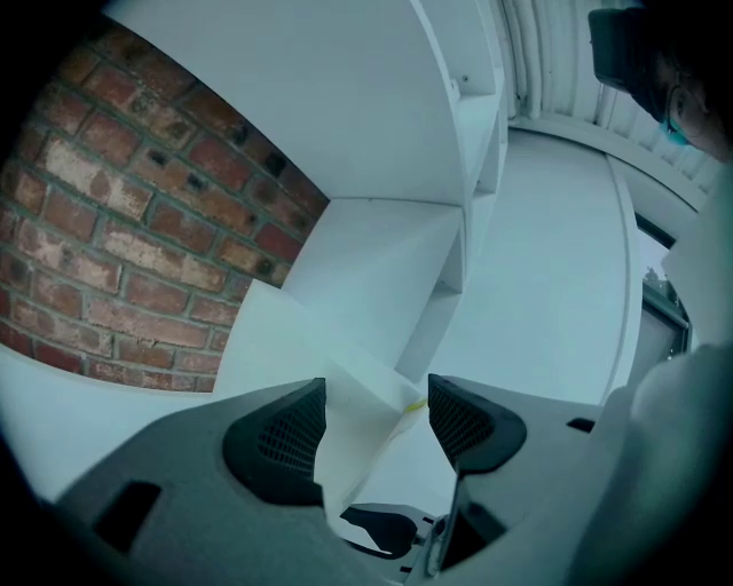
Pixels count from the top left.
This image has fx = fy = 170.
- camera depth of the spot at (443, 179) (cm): 14
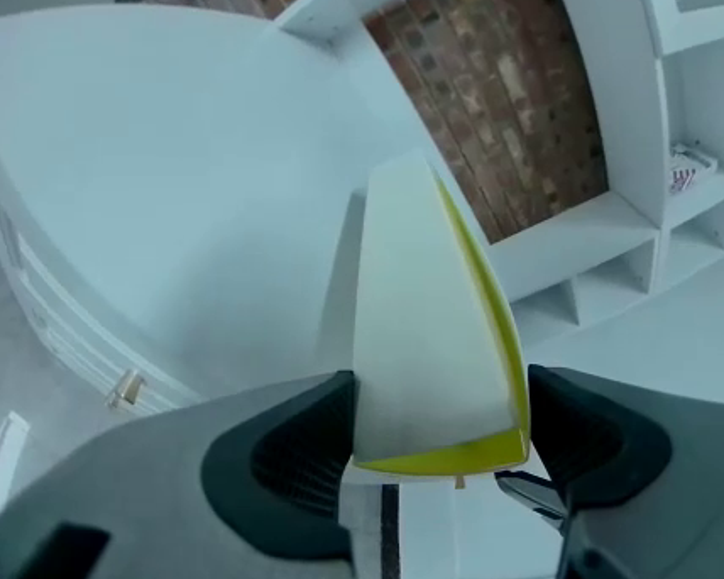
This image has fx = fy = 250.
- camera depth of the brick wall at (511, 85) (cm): 43
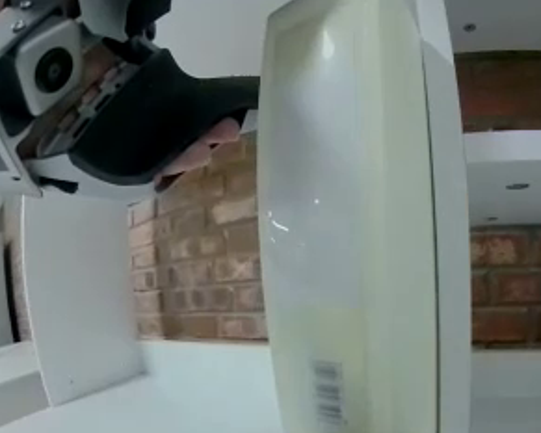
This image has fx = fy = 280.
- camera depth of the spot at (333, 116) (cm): 10
